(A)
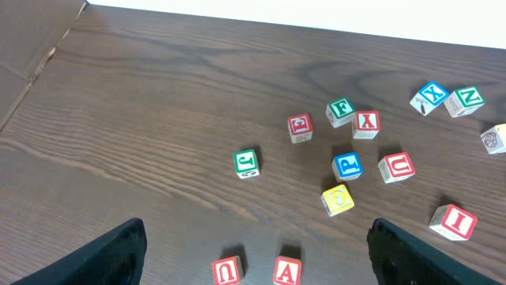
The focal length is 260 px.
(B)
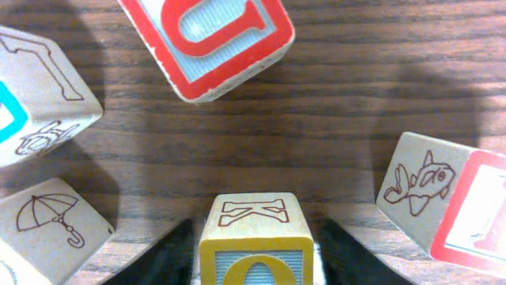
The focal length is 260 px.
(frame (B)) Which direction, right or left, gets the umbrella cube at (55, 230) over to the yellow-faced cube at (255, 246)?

right

